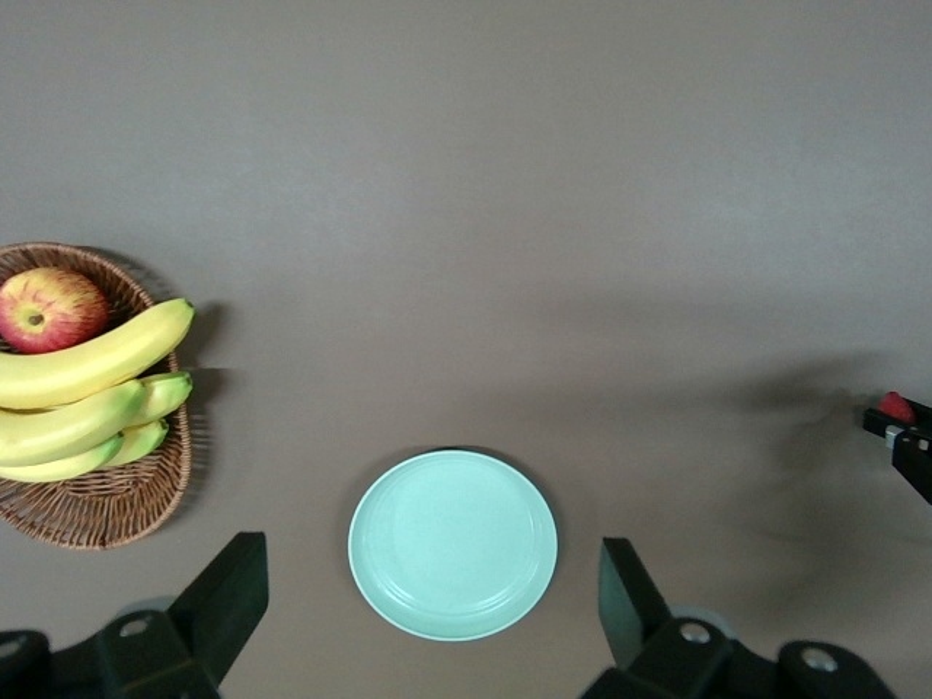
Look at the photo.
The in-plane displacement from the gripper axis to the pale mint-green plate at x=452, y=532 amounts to 0.9 cm to the left and 14.6 cm down.
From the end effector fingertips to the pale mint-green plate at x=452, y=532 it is 40.8 cm.
